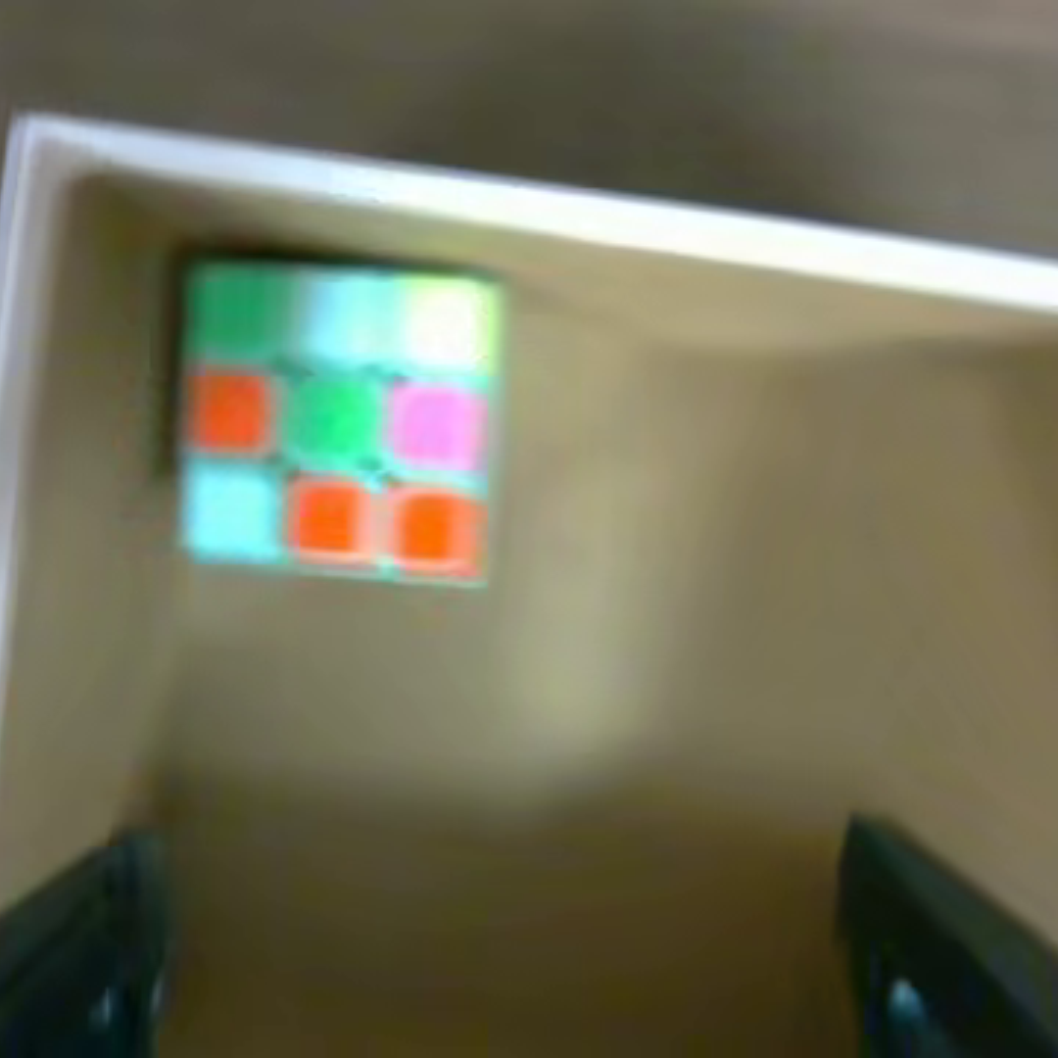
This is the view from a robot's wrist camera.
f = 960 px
> Quick one: is the colour cube at (342, 357) under 86 mm wide? True or false?
true
